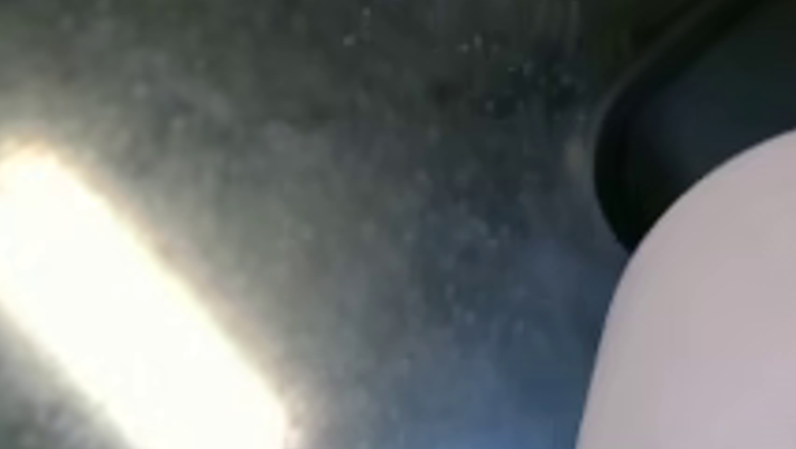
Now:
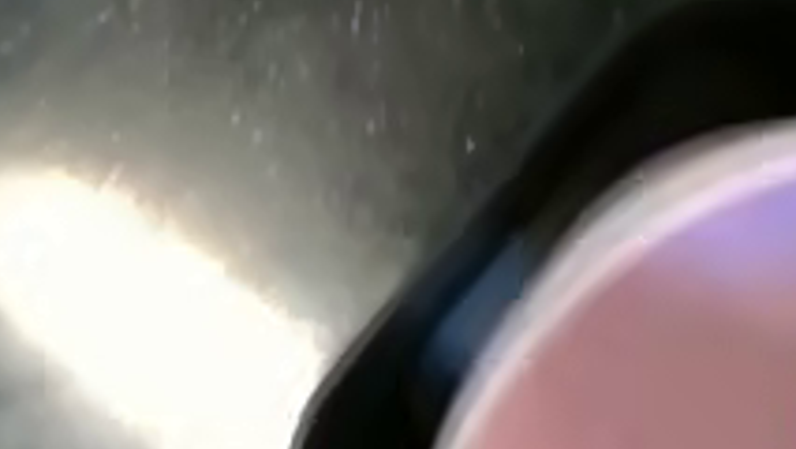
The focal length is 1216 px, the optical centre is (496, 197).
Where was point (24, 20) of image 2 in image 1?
out of view
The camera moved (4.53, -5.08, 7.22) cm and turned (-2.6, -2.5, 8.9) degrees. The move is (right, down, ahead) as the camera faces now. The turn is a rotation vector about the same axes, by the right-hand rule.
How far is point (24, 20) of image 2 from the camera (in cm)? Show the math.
Same point in image 1: out of view, so can't triangulate
Depth by eye ≈ 17.3 cm
